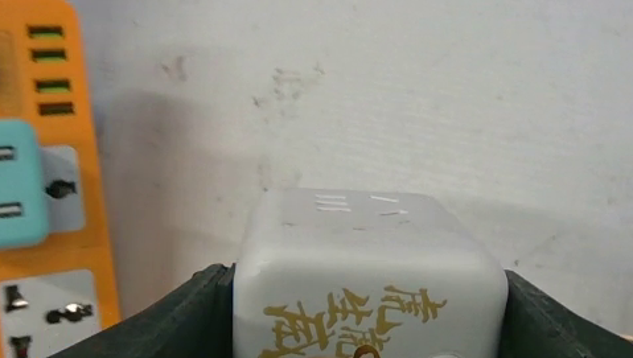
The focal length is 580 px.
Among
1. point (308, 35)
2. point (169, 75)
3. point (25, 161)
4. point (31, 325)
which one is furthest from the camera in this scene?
point (169, 75)

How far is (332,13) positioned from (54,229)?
0.533 feet

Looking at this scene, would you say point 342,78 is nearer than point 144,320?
No

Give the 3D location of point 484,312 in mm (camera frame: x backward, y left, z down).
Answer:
(-111, -34, 27)

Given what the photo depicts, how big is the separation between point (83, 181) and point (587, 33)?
0.721 feet

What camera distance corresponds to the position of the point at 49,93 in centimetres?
23.9

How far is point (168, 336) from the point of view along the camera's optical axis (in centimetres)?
9.6

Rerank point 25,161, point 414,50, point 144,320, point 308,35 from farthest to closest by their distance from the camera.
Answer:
1. point 308,35
2. point 414,50
3. point 25,161
4. point 144,320

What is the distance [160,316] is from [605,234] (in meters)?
0.175

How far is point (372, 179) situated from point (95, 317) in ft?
0.416

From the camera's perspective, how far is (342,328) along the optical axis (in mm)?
110

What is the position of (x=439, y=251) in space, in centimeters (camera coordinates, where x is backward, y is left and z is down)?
(-11.3, -2.5, 1.5)

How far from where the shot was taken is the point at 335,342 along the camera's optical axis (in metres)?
0.111

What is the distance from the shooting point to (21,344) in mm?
226

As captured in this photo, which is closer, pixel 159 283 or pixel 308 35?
pixel 159 283

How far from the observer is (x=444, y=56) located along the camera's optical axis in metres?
0.263

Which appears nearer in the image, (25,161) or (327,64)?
(25,161)

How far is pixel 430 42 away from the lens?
268mm

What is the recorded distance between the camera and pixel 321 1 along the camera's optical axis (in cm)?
29.8

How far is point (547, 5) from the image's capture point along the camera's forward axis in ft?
0.835

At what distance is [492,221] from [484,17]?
0.098 m

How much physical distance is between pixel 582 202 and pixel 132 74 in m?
0.238

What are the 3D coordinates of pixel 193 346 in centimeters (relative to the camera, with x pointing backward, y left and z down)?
(-10.7, 2.3, 3.1)
